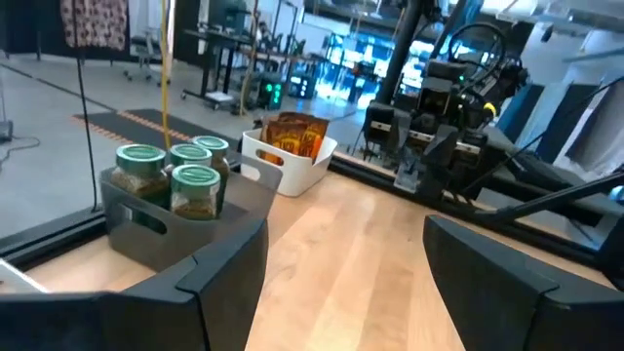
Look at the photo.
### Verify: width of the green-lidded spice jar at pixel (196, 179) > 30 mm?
yes

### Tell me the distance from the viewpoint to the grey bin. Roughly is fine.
around 316 mm

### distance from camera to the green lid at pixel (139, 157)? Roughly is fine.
around 304 mm

